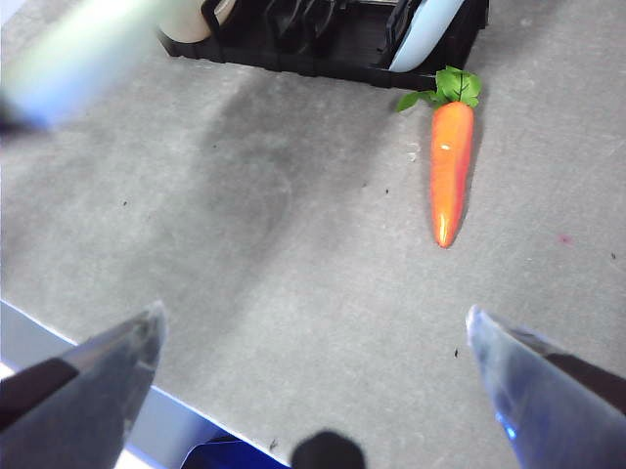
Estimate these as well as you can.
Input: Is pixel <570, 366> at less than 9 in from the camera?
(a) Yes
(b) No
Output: a
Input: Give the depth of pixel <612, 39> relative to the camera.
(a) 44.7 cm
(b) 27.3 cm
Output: a
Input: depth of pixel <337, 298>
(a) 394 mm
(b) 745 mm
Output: a
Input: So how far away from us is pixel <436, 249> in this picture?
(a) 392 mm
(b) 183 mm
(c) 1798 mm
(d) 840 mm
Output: a
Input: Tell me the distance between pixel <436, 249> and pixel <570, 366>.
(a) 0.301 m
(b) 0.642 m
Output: a
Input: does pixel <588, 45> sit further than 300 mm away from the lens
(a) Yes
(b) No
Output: a
